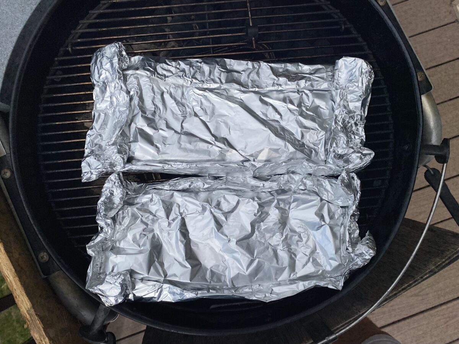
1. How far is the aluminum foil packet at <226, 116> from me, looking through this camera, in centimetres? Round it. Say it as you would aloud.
fifty-two centimetres
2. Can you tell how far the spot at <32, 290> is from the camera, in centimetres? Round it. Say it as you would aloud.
fifty-one centimetres
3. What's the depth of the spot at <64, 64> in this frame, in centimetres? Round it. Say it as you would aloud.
fifty-six centimetres
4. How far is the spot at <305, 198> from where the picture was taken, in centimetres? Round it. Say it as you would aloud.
fifty-two centimetres
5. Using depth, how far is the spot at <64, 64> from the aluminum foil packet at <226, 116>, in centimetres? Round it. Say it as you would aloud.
twenty-five centimetres
